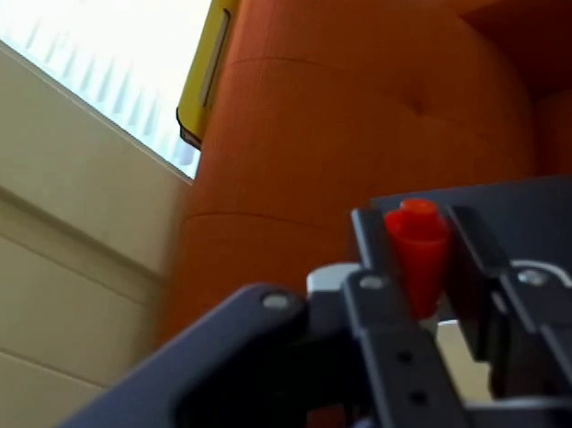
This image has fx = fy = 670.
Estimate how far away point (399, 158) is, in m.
0.703
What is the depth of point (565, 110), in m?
0.930
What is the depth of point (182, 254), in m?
0.626
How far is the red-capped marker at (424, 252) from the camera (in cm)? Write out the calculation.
Actual size ≈ 2.5 cm
Edge pixels: (408, 198), (439, 298)
Apparent size = sqrt((439 - 408)^2 + (298 - 198)^2) = 105 px
Depth = focal length * actual size / apparent size = 670 * 2.5 / 105 = 16.0 cm
